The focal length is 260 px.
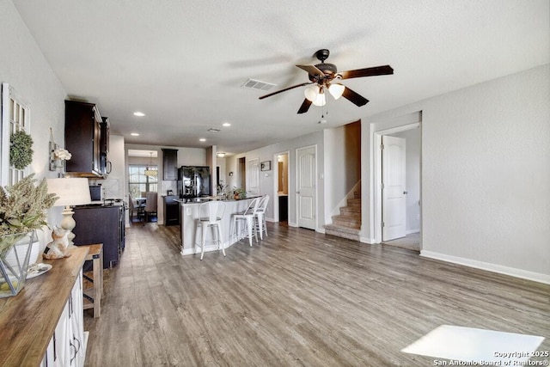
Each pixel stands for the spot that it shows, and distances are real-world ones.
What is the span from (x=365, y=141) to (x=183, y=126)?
3.88m

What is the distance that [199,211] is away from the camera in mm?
4746

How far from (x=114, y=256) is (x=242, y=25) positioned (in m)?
3.58

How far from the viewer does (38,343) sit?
2.61ft

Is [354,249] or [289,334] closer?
[289,334]

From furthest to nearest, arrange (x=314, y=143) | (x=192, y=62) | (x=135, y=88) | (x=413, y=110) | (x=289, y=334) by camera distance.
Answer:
1. (x=314, y=143)
2. (x=413, y=110)
3. (x=135, y=88)
4. (x=192, y=62)
5. (x=289, y=334)

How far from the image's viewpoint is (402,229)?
556 cm

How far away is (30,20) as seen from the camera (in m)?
2.01

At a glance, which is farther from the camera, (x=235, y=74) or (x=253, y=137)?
(x=253, y=137)

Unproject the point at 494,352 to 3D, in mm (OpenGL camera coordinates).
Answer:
(1574, -1214, -1854)

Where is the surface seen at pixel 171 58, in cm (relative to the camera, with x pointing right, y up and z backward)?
(-107, 129, -268)

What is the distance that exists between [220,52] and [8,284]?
235cm

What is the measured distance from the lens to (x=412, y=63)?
2838 millimetres

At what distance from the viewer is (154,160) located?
37.9 ft

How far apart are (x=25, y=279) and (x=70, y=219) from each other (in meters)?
1.39

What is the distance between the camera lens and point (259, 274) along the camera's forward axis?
137 inches

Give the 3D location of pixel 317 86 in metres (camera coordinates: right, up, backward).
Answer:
(0.44, 1.01, -2.70)

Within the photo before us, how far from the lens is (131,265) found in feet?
12.9

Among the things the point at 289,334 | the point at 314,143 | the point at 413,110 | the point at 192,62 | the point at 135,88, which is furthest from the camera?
the point at 314,143

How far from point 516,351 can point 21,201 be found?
3.16 meters

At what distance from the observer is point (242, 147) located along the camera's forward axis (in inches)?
347

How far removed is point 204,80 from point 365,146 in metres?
3.36

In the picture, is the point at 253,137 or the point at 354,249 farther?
the point at 253,137
